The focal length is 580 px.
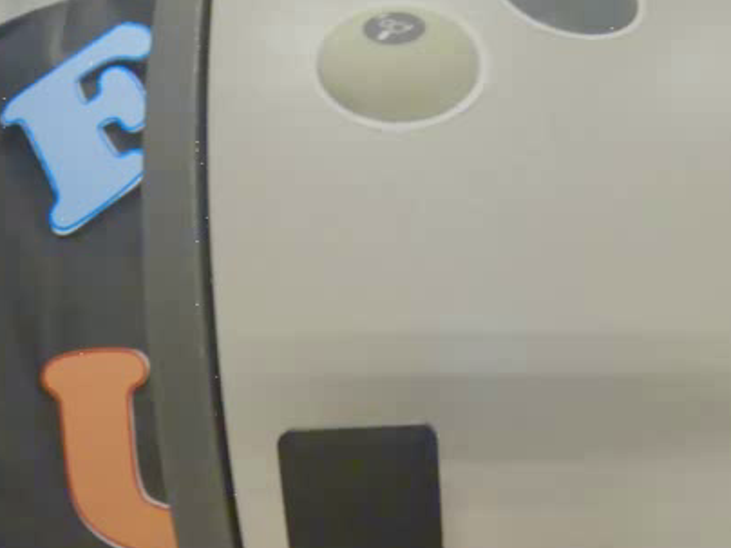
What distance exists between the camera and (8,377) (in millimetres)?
765

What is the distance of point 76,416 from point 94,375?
74 millimetres

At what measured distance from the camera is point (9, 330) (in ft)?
2.601

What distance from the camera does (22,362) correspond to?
0.775m

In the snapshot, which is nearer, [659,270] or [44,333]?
[659,270]

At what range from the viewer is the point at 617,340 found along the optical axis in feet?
0.448

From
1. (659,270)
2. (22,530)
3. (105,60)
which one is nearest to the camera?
(659,270)

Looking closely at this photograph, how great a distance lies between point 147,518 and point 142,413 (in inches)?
6.63

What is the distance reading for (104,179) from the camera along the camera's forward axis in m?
0.850

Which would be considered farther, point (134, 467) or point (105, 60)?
point (105, 60)

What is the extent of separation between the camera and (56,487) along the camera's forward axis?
27.55 inches

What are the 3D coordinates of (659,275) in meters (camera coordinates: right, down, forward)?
(0.076, -0.003, 0.140)

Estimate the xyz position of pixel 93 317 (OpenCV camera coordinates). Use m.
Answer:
(-0.402, 0.057, 0.799)

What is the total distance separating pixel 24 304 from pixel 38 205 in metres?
0.190

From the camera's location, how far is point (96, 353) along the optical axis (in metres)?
0.761

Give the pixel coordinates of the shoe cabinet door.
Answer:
(643, 333)

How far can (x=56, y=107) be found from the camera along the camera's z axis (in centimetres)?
88.1

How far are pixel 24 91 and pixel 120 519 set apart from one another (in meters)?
0.872
